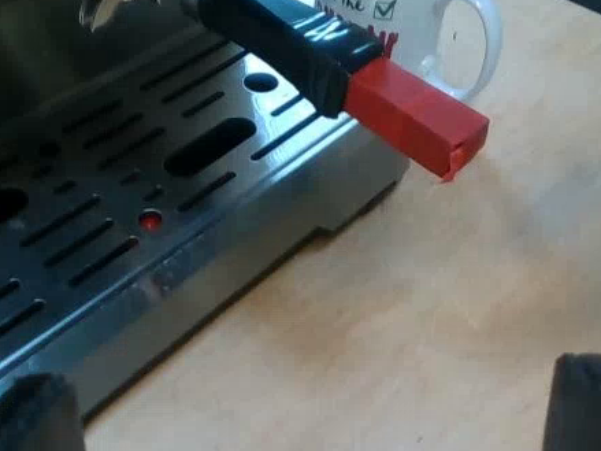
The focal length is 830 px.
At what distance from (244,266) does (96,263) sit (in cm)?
6.8

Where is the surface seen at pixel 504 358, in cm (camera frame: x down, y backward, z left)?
(6.4, -40.0, -9.8)

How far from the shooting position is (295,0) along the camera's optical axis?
0.302 metres

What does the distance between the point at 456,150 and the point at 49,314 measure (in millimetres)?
171

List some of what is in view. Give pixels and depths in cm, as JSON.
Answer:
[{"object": "wooden table", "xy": [459, 344], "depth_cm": 40.4}, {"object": "single metal holder", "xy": [267, 15], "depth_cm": 29.8}, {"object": "slotted drip tray", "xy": [89, 235], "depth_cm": 35.9}]

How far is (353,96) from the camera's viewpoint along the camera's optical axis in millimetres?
282

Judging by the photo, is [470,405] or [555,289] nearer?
[470,405]

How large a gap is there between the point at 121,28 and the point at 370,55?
192 millimetres

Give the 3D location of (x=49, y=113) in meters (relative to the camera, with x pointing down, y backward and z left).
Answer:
(-0.056, -0.413, 0.124)

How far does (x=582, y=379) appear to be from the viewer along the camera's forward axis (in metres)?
0.106

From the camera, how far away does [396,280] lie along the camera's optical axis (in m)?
0.430

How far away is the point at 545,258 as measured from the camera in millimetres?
450

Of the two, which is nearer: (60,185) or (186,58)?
(60,185)

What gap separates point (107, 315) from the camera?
331mm

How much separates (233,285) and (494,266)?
0.489 feet

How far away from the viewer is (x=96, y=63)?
42.9 cm

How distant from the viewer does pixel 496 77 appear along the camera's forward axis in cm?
56.8

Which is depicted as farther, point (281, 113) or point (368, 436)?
point (281, 113)
